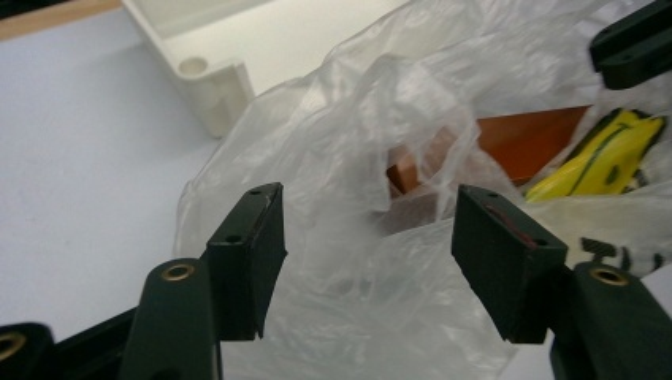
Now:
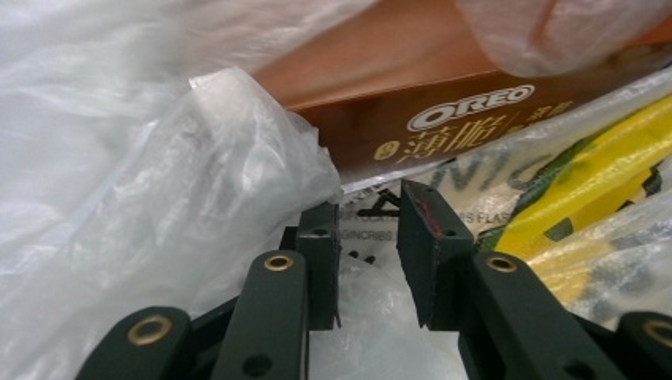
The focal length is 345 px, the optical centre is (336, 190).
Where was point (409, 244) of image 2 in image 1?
[478, 251]
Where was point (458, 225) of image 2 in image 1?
on the gripper
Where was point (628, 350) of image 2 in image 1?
on the gripper
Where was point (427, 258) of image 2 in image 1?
on the gripper
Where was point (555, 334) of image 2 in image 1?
on the gripper
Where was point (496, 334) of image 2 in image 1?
on the gripper
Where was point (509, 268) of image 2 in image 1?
on the gripper
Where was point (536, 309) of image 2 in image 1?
on the gripper
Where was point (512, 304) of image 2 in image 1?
on the gripper
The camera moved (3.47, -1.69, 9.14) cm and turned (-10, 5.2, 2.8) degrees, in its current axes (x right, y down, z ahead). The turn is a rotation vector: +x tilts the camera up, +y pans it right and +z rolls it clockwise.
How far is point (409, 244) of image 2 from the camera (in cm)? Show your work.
Match in image 1: (478, 251)
Lens distortion: small
Without the rotation = (478, 251) rotated by (10, -5.2, -2.8) degrees = (442, 183)
Parallax in y = 183 - 244 = -61 px
Pixels from centre = 183 - 190 = -7 px
Depth = (focal length * move down - pixels from centre * move ahead) / parallax = (345 * (-1.69) - (-7) * 9.14) / (-61) = (-583.05 - (-63.98)) / (-61) = -519.07 / (-61) = 8.5 cm
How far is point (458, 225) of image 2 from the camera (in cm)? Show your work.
Match in image 1: it moves with the camera, so can't triangulate
Depth ~ 7.9 cm
